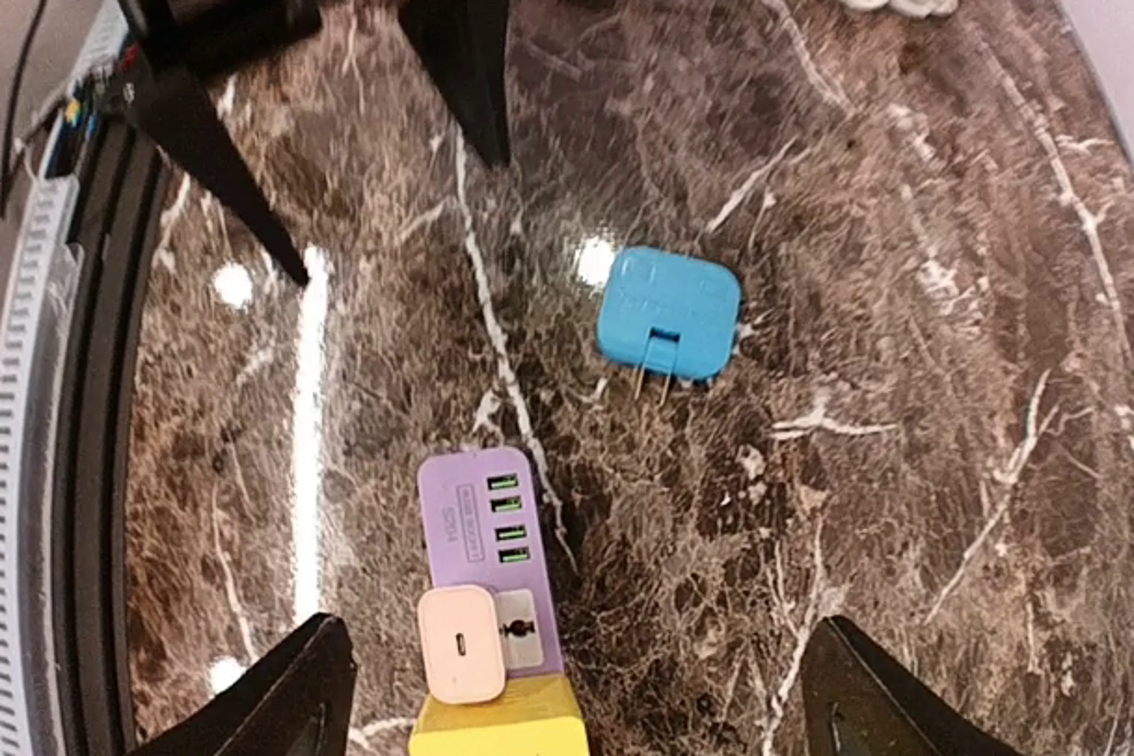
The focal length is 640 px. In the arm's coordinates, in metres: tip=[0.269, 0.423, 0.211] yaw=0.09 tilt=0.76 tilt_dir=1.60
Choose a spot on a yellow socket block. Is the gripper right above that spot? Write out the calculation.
Yellow socket block: pixel (527, 732)
Going straight down, the gripper lands at: (557, 578)
Offset right in the image: about -0.012 m
Offset up in the image: about -0.047 m
Image right, in the arm's axes = (cos(yaw), sin(yaw)) = (cos(0.09), sin(0.09)) = (0.996, 0.090)
Image up, in the arm's axes = (-sin(yaw), cos(yaw)) = (-0.090, 0.996)
Move = offset right * image right + offset up * image up = -0.012 * (0.996, 0.090) + (-0.047) * (-0.090, 0.996) = (-0.008, -0.048) m
New position = tip + move = (0.269, 0.423) + (-0.008, -0.048) = (0.261, 0.375) m
Length of the move = sqrt((-0.008)^2 + (-0.048)^2) = 0.049 m
Lined up (within 0.02 m)? 0.049 >= 0.02, so no
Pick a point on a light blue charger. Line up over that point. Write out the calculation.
Light blue charger: pixel (667, 313)
Going straight down, the gripper lands at: (557, 578)
Offset right in the image: about 0.051 m
Offset up in the image: about 0.123 m
Image right, in the arm's axes = (cos(yaw), sin(yaw)) = (cos(0.09), sin(0.09)) = (0.996, 0.090)
Image up, in the arm's axes = (-sin(yaw), cos(yaw)) = (-0.090, 0.996)
Move = offset right * image right + offset up * image up = 0.051 * (0.996, 0.090) + 0.123 * (-0.090, 0.996) = (0.040, 0.127) m
New position = tip + move = (0.269, 0.423) + (0.040, 0.127) = (0.309, 0.550) m
Length of the move = sqrt(0.040^2 + 0.127^2) = 0.133 m
Lined up already (within 0.02 m)? 0.133 >= 0.02, so no
